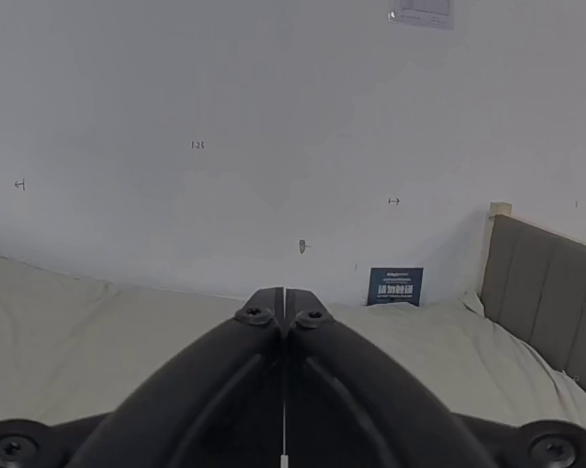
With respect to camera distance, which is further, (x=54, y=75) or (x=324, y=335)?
(x=54, y=75)

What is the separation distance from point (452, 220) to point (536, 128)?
0.446 m

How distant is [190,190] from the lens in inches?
45.57

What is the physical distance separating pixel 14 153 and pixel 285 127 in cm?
94.4

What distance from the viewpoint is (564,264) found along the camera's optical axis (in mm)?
763

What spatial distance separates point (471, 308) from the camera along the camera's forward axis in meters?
1.147

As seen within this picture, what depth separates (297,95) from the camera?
1.101 m

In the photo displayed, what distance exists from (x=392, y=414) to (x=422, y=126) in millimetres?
1191

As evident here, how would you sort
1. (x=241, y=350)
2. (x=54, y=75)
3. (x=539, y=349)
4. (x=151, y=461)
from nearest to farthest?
(x=151, y=461) < (x=241, y=350) < (x=539, y=349) < (x=54, y=75)

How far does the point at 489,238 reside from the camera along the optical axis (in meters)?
1.140

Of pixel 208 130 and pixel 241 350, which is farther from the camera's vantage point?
pixel 208 130

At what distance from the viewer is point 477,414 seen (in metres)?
0.659

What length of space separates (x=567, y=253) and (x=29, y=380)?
113.0 centimetres

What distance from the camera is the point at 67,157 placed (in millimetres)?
1124

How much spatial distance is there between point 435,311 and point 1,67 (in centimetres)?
166.3

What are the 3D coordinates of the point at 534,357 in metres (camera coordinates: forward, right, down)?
(0.799, 0.554, 0.322)

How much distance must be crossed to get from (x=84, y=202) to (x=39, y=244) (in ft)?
0.833

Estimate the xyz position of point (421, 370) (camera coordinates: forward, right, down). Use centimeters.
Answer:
(83.0, 27.9, 31.7)

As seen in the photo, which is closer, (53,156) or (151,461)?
(151,461)

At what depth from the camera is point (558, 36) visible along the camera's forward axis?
1075mm

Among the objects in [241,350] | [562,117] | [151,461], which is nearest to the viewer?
[151,461]

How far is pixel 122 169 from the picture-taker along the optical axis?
1.137 metres

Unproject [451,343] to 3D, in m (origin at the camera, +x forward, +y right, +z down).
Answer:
(0.946, 0.397, 0.298)
